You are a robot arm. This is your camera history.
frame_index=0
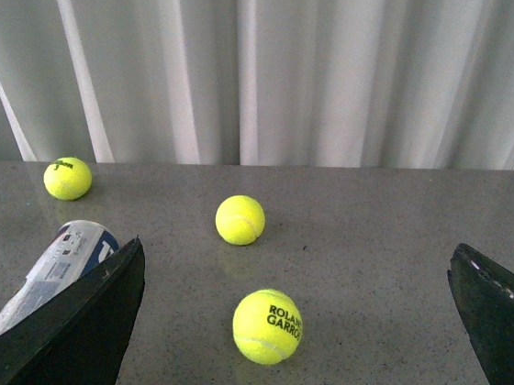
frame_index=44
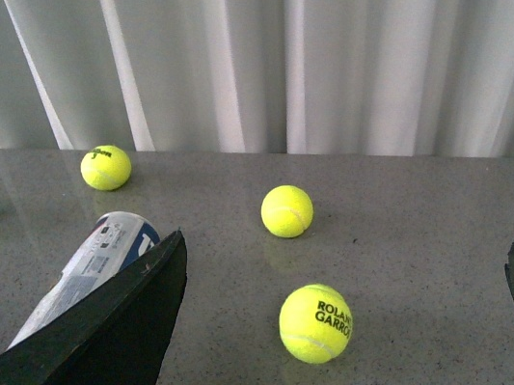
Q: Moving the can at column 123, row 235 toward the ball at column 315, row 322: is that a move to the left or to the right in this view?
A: Right.
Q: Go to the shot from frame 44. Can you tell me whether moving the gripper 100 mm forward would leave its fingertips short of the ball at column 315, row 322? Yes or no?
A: Yes.
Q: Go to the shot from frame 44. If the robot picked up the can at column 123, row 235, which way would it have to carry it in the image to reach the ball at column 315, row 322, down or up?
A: Down.
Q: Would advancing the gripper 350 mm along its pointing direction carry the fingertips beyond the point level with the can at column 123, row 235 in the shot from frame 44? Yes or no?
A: Yes.
